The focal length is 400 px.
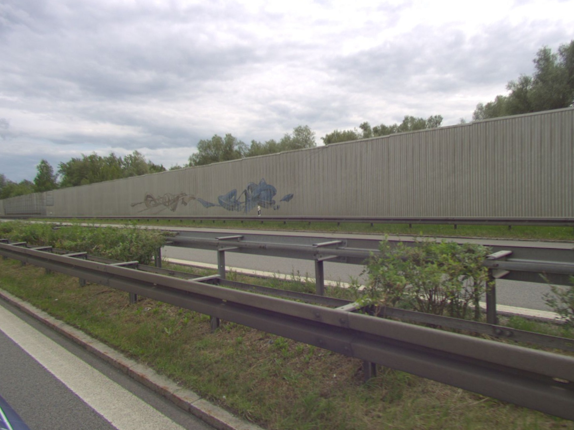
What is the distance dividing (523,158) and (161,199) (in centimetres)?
3045

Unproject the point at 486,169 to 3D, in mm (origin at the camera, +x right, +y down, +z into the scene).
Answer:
(8157, -1801, 15773)

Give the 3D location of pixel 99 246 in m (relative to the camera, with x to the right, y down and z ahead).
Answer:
(-3.39, 0.56, 7.46)

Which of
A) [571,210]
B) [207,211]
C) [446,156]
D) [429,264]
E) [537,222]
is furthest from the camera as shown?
[207,211]

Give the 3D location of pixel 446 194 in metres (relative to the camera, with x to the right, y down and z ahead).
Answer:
(7.01, -0.88, 17.03)

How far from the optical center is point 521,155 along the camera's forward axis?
14.8 metres

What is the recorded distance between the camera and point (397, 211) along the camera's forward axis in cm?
1890

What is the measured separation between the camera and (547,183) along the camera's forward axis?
46.7 feet

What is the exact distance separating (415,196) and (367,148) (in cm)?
358

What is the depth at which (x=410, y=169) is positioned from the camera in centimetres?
1825

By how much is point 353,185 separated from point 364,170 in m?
1.02

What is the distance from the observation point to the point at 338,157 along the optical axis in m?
21.4

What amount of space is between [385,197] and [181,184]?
66.9 ft

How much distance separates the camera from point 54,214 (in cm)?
6486

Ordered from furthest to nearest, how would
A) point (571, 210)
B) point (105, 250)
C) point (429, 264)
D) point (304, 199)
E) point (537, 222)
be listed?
point (304, 199) → point (571, 210) → point (537, 222) → point (105, 250) → point (429, 264)

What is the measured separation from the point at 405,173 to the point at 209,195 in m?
17.1

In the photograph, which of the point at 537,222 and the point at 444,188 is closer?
the point at 537,222

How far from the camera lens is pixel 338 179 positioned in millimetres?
21408

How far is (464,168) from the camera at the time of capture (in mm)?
16432

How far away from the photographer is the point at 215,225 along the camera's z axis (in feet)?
89.5

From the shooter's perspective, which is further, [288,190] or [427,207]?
[288,190]

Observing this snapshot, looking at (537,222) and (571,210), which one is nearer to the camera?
(537,222)

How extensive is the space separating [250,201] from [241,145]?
37.4m
